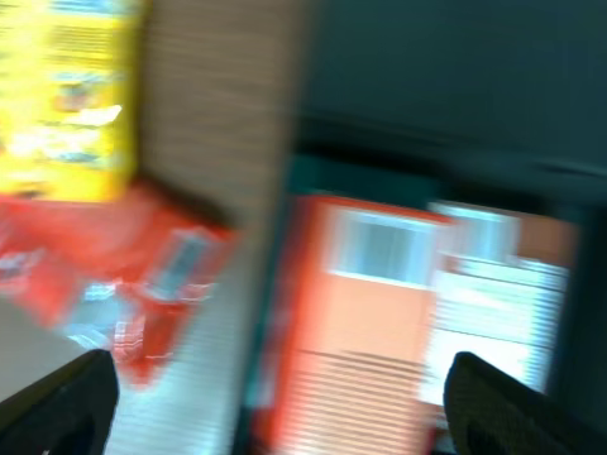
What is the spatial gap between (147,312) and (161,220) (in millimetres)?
55

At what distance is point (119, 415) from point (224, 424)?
70 mm

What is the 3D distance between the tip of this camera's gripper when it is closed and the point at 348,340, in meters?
0.133

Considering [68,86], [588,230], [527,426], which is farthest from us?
[588,230]

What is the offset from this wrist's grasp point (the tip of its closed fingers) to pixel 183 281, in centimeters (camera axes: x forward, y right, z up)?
(14.4, -6.4, 0.2)

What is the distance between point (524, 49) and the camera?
21.6 centimetres

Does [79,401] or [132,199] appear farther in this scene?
[132,199]

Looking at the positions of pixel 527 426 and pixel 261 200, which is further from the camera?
pixel 261 200

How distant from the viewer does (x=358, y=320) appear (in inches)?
8.69

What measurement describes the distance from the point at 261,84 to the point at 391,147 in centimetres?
10.0

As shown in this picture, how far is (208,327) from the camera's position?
0.265m

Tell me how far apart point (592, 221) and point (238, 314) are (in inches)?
8.78

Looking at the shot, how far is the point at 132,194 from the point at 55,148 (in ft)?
0.167

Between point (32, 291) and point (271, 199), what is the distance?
152mm

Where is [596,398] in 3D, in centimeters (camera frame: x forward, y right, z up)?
(23.1, 15.9, -9.3)

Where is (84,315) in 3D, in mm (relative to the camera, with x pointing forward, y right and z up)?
(227, -126, -50)

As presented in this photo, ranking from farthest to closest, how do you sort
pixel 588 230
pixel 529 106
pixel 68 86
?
1. pixel 588 230
2. pixel 68 86
3. pixel 529 106

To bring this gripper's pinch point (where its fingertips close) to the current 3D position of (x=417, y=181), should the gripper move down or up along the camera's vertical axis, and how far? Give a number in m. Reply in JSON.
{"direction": "up", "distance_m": 0.059}

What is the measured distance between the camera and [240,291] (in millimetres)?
266

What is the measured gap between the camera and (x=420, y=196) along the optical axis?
0.742 ft

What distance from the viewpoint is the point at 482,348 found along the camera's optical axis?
10.05 inches

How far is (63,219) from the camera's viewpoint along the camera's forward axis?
227 millimetres

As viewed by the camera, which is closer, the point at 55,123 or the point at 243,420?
the point at 55,123

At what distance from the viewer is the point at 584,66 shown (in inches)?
8.47

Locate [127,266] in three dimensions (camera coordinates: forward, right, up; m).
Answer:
(0.228, -0.101, -0.022)

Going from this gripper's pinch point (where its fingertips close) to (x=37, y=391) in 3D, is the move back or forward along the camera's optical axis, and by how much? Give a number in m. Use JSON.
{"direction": "back", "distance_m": 0.027}

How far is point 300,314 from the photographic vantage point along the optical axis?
0.222 meters
